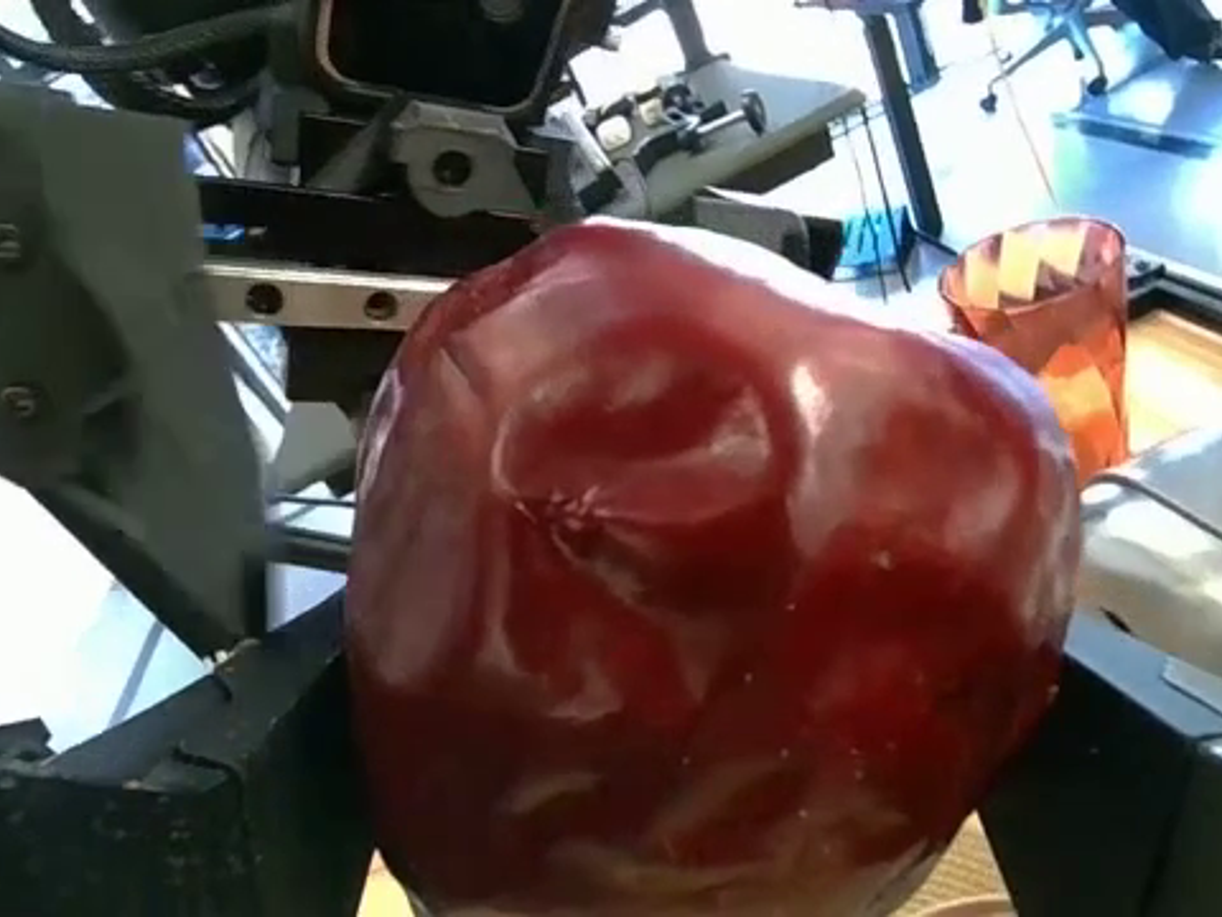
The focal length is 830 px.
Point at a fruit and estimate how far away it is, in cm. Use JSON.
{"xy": [714, 564], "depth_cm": 6.0}
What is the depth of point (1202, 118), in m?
2.802
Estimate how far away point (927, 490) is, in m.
0.063
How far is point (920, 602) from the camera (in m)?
0.063
